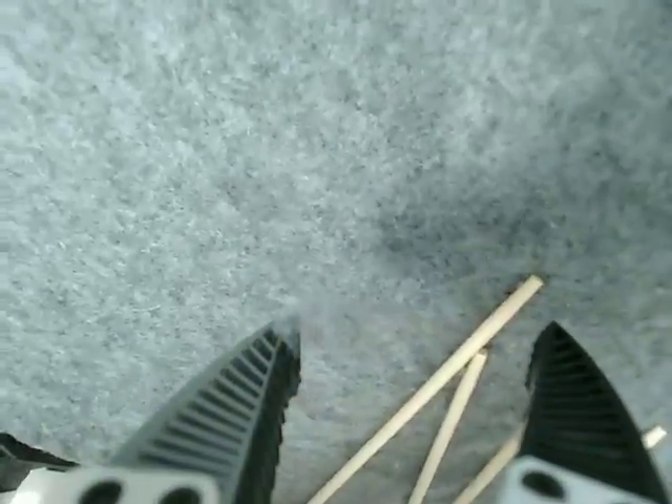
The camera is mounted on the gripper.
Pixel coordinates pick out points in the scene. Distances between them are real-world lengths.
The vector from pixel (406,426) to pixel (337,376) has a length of 4.2 cm.
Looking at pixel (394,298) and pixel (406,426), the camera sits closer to pixel (394,298).
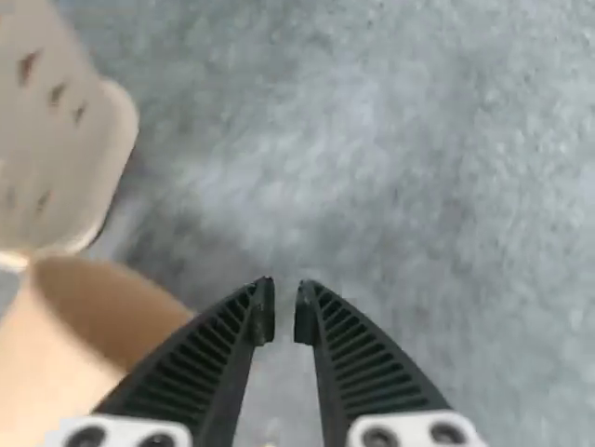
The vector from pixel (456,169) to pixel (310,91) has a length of 7.4 cm.
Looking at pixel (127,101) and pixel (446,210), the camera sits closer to pixel (127,101).
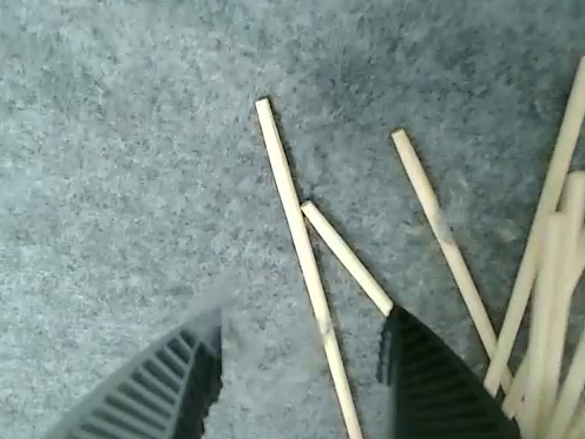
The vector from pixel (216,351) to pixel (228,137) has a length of 8.9 cm.
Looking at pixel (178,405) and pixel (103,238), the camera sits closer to pixel (178,405).
